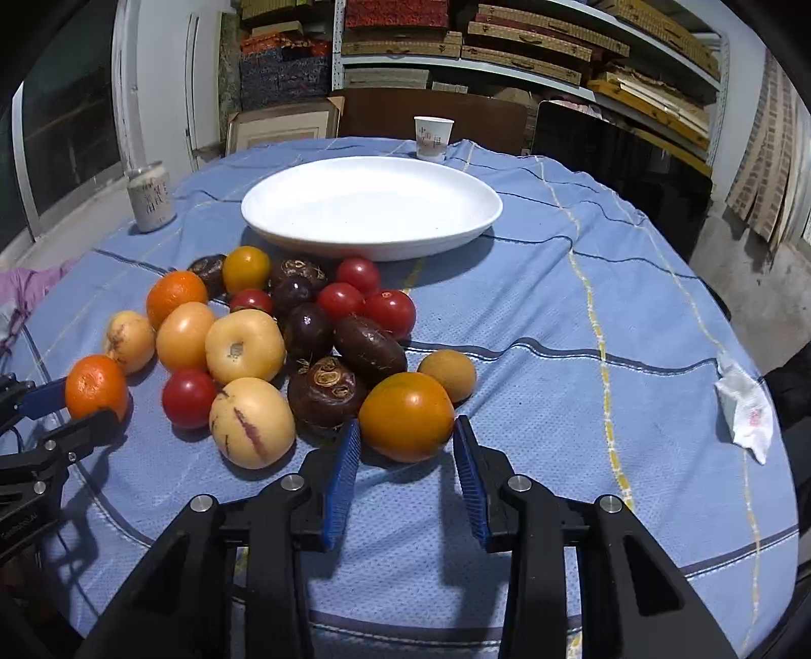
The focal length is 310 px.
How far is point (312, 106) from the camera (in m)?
1.087
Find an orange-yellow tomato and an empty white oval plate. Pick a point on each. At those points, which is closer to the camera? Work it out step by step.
Orange-yellow tomato: pixel (408, 416), depth ≈ 11.2 cm
Empty white oval plate: pixel (370, 203), depth ≈ 31.0 cm
Depths: 11.2 < 31.0
Closer to the camera: orange-yellow tomato
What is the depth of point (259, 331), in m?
0.138
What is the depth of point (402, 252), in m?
0.207
